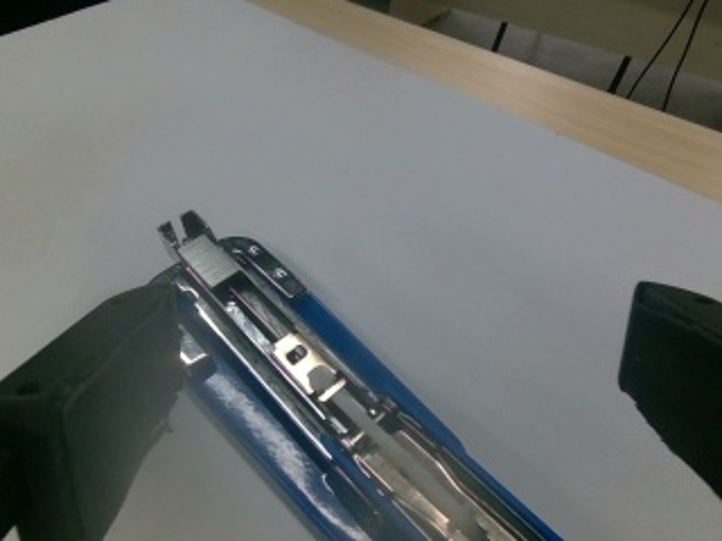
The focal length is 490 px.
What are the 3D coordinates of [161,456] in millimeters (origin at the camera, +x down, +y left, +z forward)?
(62, 66, 161)

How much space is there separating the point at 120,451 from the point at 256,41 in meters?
0.356

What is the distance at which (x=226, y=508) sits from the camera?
0.492 feet

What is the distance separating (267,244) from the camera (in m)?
0.224

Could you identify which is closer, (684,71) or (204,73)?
(204,73)

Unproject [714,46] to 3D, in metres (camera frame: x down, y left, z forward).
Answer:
(-0.497, -0.781, 1.083)

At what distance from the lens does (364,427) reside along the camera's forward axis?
133mm

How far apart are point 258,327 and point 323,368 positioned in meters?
0.027

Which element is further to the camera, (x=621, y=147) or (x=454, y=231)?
(x=621, y=147)

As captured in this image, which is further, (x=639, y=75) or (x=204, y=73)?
(x=639, y=75)

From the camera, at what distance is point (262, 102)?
0.306 metres

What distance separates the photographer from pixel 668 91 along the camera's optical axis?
116.0cm

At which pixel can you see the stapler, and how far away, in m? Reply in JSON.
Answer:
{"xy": [330, 382], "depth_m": 0.143}

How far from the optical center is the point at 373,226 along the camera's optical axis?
0.230 metres

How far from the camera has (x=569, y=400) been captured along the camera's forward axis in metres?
0.171

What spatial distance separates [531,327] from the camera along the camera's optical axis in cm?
19.0

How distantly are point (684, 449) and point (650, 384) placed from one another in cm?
1.1

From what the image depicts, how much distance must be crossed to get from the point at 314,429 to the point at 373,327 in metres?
0.059
